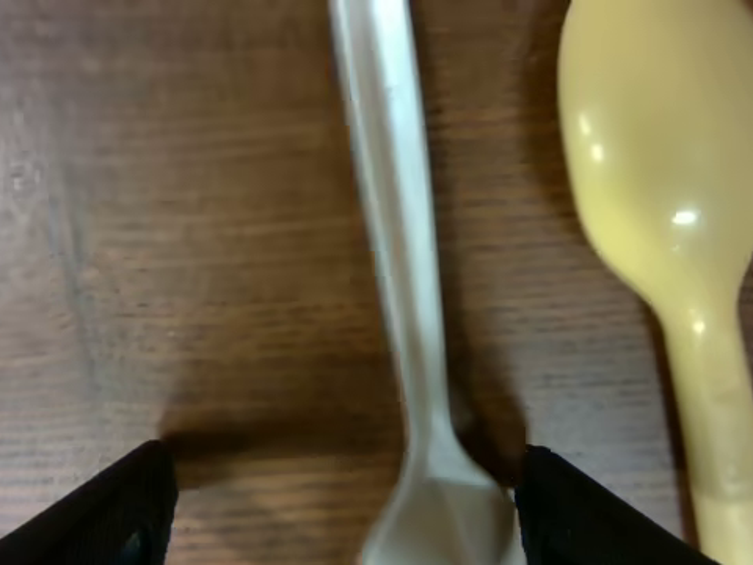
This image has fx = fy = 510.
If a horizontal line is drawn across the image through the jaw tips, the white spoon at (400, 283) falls above it.
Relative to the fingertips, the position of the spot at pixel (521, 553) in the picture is lower.
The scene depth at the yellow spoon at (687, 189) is 0.075 metres.
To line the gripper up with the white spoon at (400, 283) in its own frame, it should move 0.010 metres right and 0.035 metres up.
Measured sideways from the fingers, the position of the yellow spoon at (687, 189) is 0.051 metres right.
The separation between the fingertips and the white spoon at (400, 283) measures 0.037 metres.
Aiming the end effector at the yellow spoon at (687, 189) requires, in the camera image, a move up.
